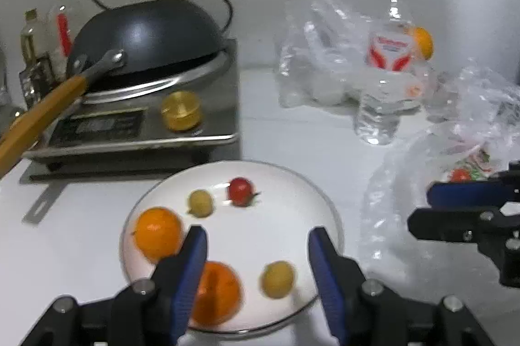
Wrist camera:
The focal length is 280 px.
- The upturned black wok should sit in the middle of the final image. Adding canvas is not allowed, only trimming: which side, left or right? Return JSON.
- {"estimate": "right"}
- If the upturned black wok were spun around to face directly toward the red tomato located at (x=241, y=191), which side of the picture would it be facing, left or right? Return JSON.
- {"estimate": "right"}
